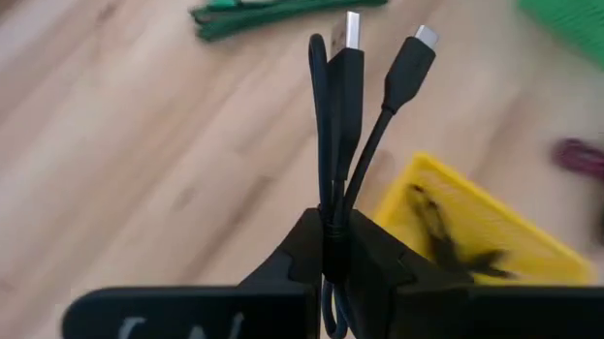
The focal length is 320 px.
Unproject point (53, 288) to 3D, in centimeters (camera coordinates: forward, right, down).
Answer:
(21.4, -16.9, 8.1)

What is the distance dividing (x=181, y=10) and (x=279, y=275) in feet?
0.856

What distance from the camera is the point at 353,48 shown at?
0.311ft

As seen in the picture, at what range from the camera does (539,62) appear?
302 mm

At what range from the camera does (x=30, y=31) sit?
0.769ft

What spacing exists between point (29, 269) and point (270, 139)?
0.618ft

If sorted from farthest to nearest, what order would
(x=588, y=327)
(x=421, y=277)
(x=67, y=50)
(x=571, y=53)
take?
(x=571, y=53)
(x=67, y=50)
(x=421, y=277)
(x=588, y=327)

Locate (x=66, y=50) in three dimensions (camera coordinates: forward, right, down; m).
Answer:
(0.236, -0.177, -0.089)

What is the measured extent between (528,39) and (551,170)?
0.131m

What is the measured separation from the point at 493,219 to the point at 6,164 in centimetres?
34.3

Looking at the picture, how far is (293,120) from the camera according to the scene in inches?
10.06

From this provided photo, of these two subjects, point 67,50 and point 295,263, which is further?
point 67,50

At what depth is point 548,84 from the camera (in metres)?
0.299

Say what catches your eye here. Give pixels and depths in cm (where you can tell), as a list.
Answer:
- yellow basket [478, 231]: 23.5 cm
- smaller plug [423, 40]: 9.5 cm
- USB-A plug [352, 30]: 9.6 cm
- folded black USB cable [344, 109]

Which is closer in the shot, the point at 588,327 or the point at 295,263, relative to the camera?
the point at 588,327

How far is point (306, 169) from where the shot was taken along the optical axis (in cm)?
25.2

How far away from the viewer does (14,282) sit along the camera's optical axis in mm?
211

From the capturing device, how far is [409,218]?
10.02 inches
